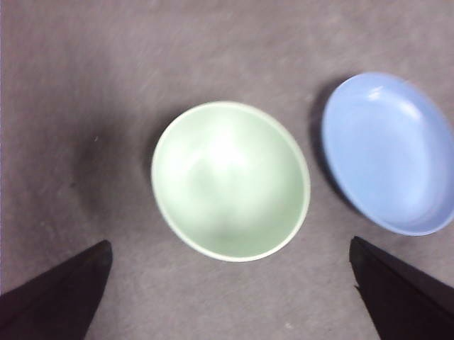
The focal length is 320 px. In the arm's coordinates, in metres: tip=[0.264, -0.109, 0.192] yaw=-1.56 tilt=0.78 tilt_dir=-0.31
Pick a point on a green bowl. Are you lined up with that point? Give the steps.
Green bowl: at (230, 182)
Where the gripper would land if it went straight down: (174, 274)
Offset right in the image ~ 0.049 m
Offset up in the image ~ 0.085 m
Image right, in the arm's axes = (cos(yaw), sin(yaw)) = (cos(-1.56), sin(-1.56)) = (0.011, -1.000)
Image up, in the arm's axes = (-sin(yaw), cos(yaw)) = (1.000, 0.011)
Move = offset right * image right + offset up * image up = 0.049 * (0.011, -1.000) + 0.085 * (1.000, 0.011) = (0.086, -0.048) m
New position = tip + move = (0.264, -0.109) + (0.086, -0.048) = (0.350, -0.157) m
Length of the move = sqrt(0.086**2 + (-0.048)**2) = 0.098 m
Lined up (within 0.02 m)? 0.098 >= 0.02, so no
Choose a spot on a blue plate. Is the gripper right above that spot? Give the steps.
Blue plate: at (388, 139)
Where the gripper would land if it went straight down: (174, 274)
Offset right in the image ~ 0.255 m
Offset up in the image ~ 0.163 m
Image right, in the arm's axes = (cos(yaw), sin(yaw)) = (cos(-1.56), sin(-1.56)) = (0.011, -1.000)
Image up, in the arm's axes = (-sin(yaw), cos(yaw)) = (1.000, 0.011)
Move = offset right * image right + offset up * image up = 0.255 * (0.011, -1.000) + 0.163 * (1.000, 0.011) = (0.166, -0.253) m
New position = tip + move = (0.264, -0.109) + (0.166, -0.253) = (0.430, -0.362) m
Length of the move = sqrt(0.166**2 + (-0.253)**2) = 0.303 m
Lined up (within 0.02 m)? 0.303 >= 0.02, so no
